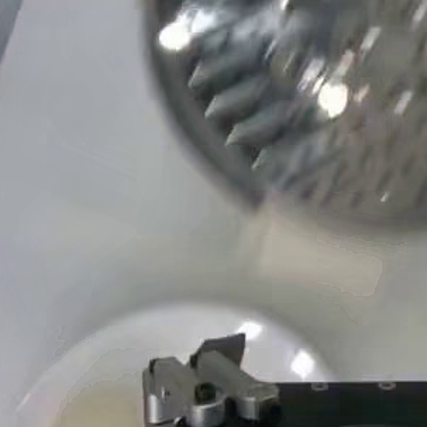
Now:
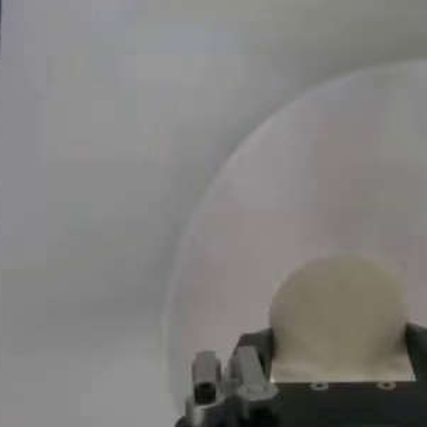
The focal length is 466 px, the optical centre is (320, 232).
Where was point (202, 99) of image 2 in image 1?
[62, 297]
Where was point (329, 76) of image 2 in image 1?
[151, 295]
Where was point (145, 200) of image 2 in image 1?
[7, 356]
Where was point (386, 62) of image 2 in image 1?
[191, 292]
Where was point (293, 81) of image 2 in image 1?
[127, 294]
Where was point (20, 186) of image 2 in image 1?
out of view
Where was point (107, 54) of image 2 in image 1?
[6, 259]
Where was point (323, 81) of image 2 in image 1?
[147, 297]
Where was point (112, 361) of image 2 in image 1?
out of view
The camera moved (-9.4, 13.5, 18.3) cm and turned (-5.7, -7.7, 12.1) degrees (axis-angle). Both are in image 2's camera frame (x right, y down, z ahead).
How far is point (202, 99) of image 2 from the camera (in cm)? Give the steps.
In image 1: (62, 297)
Lens distortion: small
Without the rotation = (62, 297) rotated by (5.7, 7.7, -12.1) degrees = (154, 290)
Disparity in y = 290 - 99 = 191 px
Pixels from centre = 290 - 232 = 58 px
Depth = (focal length * move down - pixels from centre * move ahead) / disparity = (466 * 13.5 - 58 * 18.3) / 191 = (6291 - 1061.4) / 191 = 5229.6 / 191 = 27.4 cm
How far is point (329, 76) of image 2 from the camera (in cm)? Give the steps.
In image 1: (151, 295)
Lens distortion: small
Without the rotation = (151, 295) rotated by (5.7, 7.7, -12.1) degrees = (231, 273)
Disparity in y = 273 - 76 = 197 px
Pixels from centre = 273 - 232 = 41 px
Depth = (focal length * move down - pixels from centre * move ahead) / disparity = (466 * 13.5 - 41 * 18.3) / 197 = (6291 - 750.3) / 197 = 5540.7 / 197 = 28.1 cm
